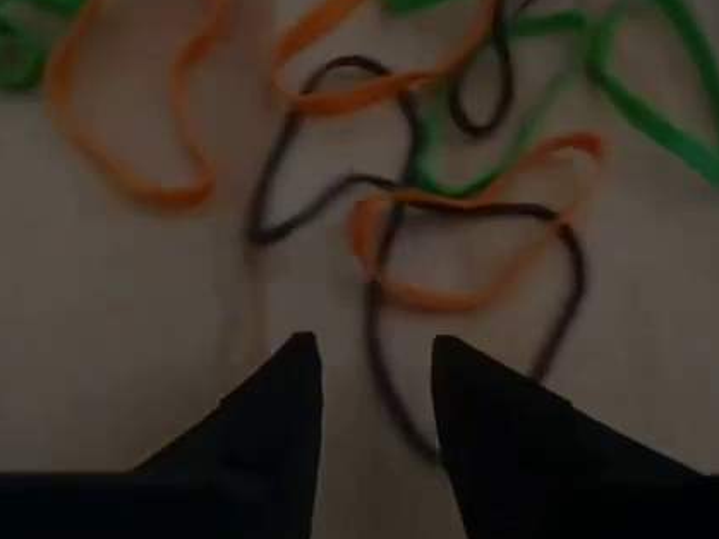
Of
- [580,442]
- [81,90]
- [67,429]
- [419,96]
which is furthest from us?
[419,96]

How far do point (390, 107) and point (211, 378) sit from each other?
83 mm

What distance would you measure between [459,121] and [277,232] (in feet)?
0.195

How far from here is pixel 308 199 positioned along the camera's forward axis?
135 mm

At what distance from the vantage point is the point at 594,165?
0.159m

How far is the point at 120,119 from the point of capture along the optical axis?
12.9 centimetres

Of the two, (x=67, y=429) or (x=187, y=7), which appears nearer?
(x=67, y=429)

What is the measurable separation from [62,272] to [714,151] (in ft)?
0.599

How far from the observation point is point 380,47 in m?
0.153

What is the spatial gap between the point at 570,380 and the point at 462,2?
0.363 feet

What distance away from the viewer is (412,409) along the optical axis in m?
0.127

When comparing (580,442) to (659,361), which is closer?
(580,442)

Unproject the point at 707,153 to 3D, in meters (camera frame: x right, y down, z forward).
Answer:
(0.095, -0.032, 0.155)

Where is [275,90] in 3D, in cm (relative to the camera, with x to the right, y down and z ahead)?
(-2.2, -4.6, 14.1)

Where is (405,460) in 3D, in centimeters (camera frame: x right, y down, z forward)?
(1.0, 4.2, 12.3)

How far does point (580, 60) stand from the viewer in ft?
0.554

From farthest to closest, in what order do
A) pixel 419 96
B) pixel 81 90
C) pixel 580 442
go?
pixel 419 96, pixel 81 90, pixel 580 442

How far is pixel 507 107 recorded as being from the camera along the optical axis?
157 millimetres

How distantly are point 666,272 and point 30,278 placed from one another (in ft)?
0.521

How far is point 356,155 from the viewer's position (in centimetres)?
14.2

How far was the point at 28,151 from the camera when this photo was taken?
0.121 metres

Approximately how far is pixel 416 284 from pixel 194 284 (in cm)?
5.2

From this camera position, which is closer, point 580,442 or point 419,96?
point 580,442
